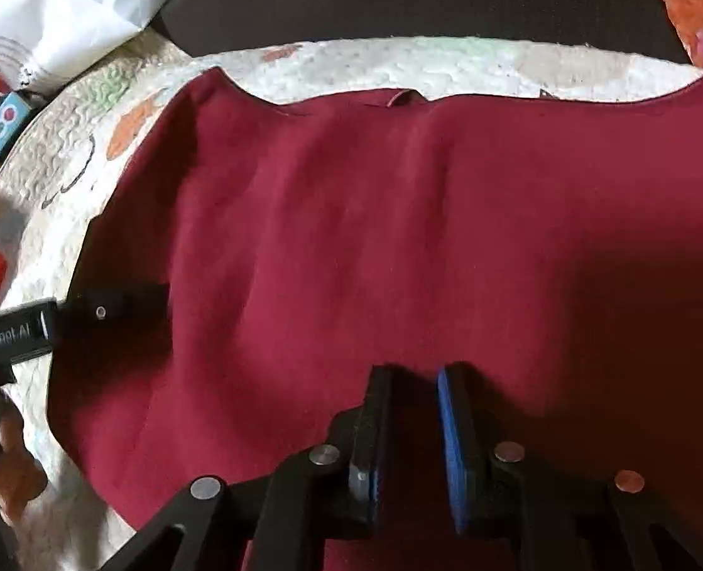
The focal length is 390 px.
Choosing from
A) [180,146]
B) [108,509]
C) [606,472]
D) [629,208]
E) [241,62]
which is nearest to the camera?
[606,472]

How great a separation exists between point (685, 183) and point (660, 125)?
0.111ft

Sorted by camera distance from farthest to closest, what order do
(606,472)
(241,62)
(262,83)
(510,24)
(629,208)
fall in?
(241,62)
(262,83)
(510,24)
(629,208)
(606,472)

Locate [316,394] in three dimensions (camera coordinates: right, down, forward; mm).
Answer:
(-13, 38, 135)

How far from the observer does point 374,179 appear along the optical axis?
16.6 cm

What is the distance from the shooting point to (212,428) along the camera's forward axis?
0.139 m

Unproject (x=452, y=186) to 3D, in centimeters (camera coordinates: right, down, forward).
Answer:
(3.9, -4.0, 14.7)

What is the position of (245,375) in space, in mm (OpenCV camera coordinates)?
(-43, 36, 149)

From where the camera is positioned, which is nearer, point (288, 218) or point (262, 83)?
point (288, 218)

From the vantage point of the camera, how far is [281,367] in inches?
5.70

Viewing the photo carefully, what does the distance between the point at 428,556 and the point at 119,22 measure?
0.660 meters

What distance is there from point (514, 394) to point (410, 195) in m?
0.087

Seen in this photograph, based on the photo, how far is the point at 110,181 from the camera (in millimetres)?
325

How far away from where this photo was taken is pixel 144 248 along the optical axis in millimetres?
189

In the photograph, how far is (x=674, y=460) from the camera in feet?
0.249

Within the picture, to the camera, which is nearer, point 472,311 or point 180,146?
point 472,311

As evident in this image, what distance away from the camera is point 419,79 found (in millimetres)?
226

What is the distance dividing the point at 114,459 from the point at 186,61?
19.19 inches

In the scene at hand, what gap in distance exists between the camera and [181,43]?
1.485ft

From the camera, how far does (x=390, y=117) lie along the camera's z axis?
183 mm

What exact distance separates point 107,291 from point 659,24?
379 mm

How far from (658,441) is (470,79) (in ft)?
0.720

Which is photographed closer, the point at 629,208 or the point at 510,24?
the point at 629,208
